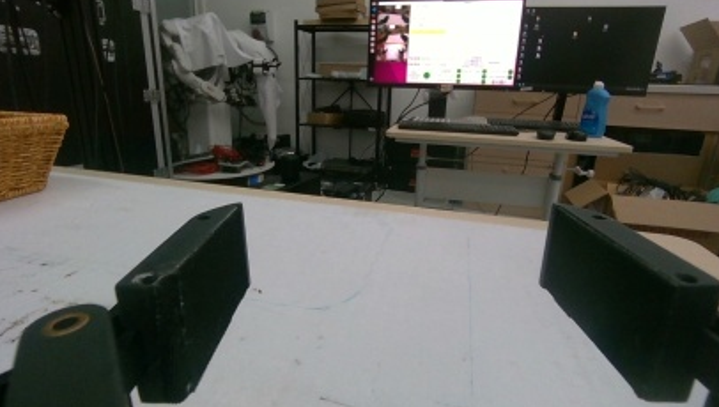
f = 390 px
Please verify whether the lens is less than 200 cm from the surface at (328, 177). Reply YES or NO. NO
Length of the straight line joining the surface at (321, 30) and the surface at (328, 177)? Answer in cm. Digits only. 125.2
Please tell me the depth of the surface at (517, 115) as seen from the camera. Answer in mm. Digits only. 2229
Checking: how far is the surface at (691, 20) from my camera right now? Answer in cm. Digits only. 225.7
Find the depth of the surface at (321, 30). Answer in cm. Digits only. 300.6
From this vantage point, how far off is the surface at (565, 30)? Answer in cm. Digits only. 144.4
